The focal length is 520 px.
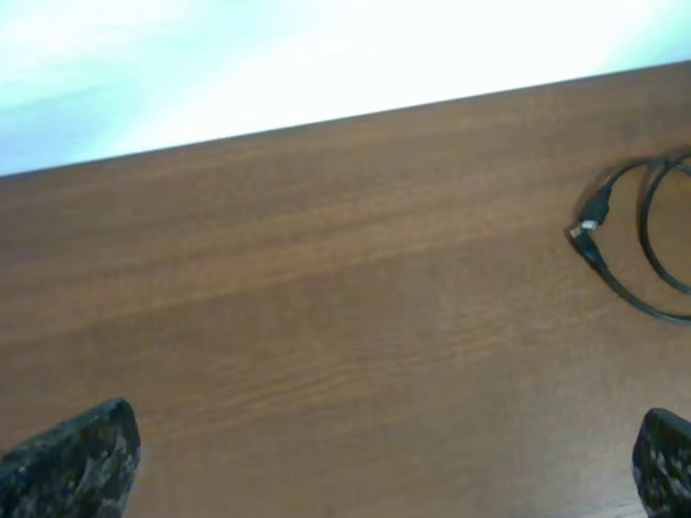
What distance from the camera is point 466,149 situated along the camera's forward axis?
0.494 m

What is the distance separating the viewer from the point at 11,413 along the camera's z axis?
0.413 m

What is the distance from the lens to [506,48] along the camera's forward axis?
1.488ft

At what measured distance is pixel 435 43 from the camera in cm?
43.1

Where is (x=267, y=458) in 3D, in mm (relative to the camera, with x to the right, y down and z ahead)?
(-57, 150, 400)

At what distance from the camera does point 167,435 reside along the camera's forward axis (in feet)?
1.334

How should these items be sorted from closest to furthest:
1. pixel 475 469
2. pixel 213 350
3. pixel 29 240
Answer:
1. pixel 475 469
2. pixel 213 350
3. pixel 29 240

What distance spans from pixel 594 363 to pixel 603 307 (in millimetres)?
52

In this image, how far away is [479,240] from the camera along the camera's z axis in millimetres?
461

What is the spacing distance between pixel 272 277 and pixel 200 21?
0.662ft

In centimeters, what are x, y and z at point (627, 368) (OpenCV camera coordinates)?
(24.1, 9.4, 42.1)

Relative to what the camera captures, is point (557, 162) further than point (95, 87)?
Yes

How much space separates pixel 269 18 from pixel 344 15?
55 mm

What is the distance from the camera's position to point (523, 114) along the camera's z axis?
508 millimetres

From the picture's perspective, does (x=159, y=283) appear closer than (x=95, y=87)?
No

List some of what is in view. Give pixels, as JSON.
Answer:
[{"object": "cables", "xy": [647, 240]}]

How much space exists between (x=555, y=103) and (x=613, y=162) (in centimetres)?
8.5

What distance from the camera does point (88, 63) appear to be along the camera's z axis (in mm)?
378
